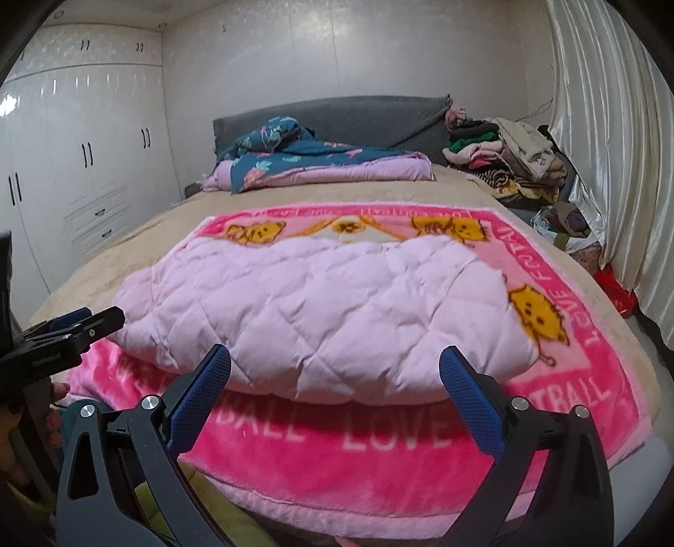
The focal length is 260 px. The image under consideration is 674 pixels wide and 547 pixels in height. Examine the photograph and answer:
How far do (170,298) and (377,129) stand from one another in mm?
2105

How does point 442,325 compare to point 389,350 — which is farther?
point 442,325

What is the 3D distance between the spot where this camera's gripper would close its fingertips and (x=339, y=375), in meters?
0.102

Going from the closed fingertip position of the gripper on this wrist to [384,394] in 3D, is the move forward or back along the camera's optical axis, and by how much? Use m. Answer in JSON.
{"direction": "forward", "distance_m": 0.083}

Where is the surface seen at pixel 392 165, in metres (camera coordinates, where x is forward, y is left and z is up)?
(1.349, -0.324, 0.628)

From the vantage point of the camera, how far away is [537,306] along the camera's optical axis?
1.113ft

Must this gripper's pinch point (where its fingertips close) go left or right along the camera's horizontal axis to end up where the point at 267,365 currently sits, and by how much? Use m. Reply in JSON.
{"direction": "left", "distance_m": 0.066}

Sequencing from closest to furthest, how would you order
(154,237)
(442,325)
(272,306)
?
(442,325)
(272,306)
(154,237)

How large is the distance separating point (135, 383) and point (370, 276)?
0.385 metres

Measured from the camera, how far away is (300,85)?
6.333 ft

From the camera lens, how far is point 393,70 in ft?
5.766

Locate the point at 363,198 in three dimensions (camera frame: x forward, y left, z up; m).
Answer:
(1.044, -0.116, 0.324)

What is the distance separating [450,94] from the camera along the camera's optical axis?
1765 millimetres

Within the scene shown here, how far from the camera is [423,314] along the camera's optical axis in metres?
0.257

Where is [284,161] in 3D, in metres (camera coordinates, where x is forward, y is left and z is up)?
(1.445, 0.313, 0.698)

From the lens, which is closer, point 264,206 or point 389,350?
point 389,350

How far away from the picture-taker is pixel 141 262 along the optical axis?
70.7cm

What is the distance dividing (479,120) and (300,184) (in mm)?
1505

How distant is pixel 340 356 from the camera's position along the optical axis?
0.221 metres

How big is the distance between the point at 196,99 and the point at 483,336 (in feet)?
10.341

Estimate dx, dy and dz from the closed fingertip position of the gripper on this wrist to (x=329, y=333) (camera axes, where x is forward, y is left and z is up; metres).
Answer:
(0.110, 0.007, -0.017)

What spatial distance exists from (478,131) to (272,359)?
2.021m

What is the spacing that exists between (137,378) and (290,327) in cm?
29.2

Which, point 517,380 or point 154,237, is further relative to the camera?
point 154,237

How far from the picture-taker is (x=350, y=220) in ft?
2.498

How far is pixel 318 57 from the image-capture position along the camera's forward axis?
176.5 cm

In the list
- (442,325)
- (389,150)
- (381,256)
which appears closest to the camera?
(442,325)
